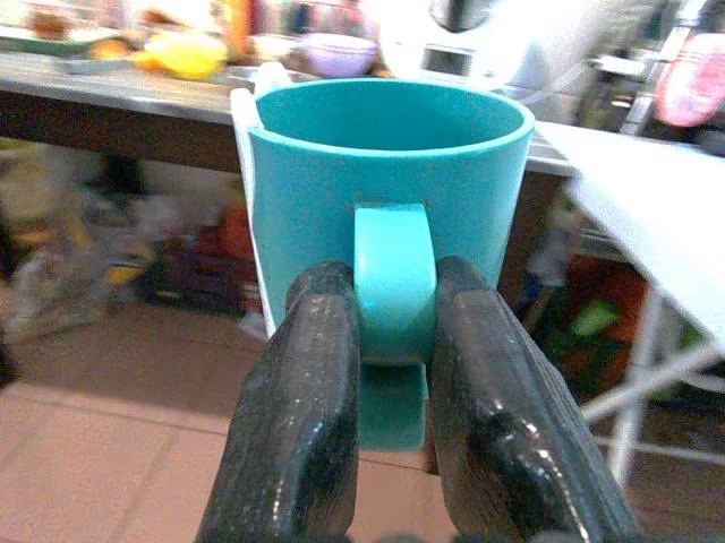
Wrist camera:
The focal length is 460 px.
Operator: Please tell me the depth of the teal mug at x=385, y=214 as seen from the camera. Roughly is fine. Say it as you would aloud.
Robot: ninety millimetres
Operator: Taking depth into account, what's the distance between the teal mug at x=385, y=214 and the surface at x=433, y=284? Roughly is fine. Say it as you would aloud.
Robot: eighteen millimetres
Operator: Tell me the distance from the viewpoint to the surface at x=79, y=216. Roughly is fine. Say it as you would aloud.
Robot: one thousand one hundred sixty-one millimetres
Operator: How far does the surface at x=10, y=415 lie from the point of view of this shot? Roughly is fine. Say it as you would aloud.
Robot: nine hundred ninety-two millimetres
Operator: Less than 30 millimetres between the lens and the surface at x=420, y=278? (yes/no)
Robot: no
Operator: Distance from the surface at x=420, y=278 to the surface at x=421, y=370? Roughly is fine. Say it as you would aloud.
Robot: nineteen millimetres
Operator: Please give distance of the surface at x=522, y=41 from the surface at x=188, y=74. Roughly is fine. Say it as you would aloud.
Robot: six hundred eighty millimetres
Operator: If I'm looking through this camera, how far away is the surface at x=188, y=74? Roughly is fine. Say it as you would aloud.
Robot: seven hundred ninety-five millimetres
